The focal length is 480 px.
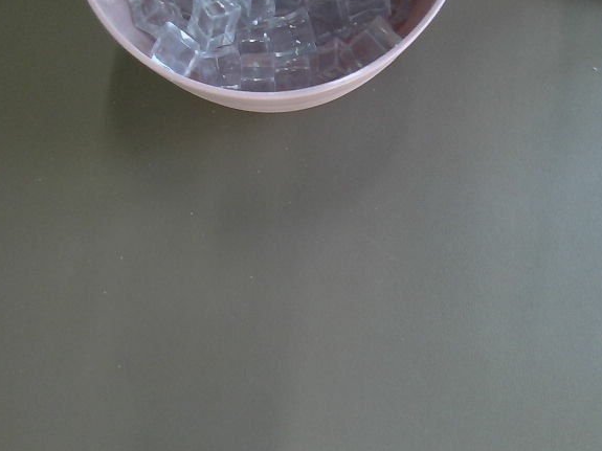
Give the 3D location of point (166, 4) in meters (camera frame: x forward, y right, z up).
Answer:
(0.279, -0.077, 0.127)

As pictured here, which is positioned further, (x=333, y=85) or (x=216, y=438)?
(x=216, y=438)

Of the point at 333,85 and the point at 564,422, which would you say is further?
the point at 564,422

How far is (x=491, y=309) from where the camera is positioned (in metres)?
0.31

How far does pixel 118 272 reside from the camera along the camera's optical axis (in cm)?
31.6

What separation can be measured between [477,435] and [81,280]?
27.2 centimetres

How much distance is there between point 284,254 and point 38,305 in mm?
165

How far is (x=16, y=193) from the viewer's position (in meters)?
0.32

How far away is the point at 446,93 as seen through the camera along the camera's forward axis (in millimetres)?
329

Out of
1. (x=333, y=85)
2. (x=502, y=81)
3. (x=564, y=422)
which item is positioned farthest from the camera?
(x=502, y=81)

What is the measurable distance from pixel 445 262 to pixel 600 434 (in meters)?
0.14

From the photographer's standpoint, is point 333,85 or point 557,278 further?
point 557,278

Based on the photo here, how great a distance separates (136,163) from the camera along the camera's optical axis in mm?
325

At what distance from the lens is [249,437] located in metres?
0.30

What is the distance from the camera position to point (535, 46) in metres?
0.33

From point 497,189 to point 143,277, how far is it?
239 millimetres

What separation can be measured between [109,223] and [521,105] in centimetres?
28.6

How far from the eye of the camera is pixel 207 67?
0.900ft

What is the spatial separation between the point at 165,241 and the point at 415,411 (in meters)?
0.19

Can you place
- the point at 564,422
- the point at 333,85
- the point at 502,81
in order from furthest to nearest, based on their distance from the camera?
the point at 502,81
the point at 564,422
the point at 333,85

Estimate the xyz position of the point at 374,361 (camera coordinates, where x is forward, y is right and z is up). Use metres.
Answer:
(0.307, 0.046, -0.086)

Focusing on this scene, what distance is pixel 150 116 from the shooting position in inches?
12.96

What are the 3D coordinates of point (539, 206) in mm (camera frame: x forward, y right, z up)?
(319, 156, 12)
